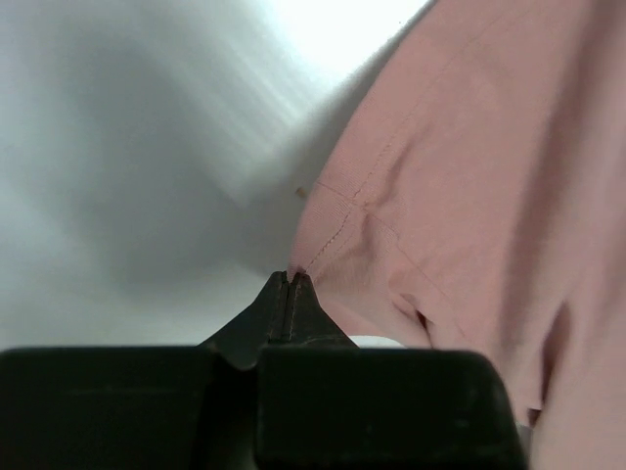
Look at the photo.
the spot at pixel (x=225, y=204) z-depth (metres):
0.157
pink cloth visible:
true
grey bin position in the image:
not in the image
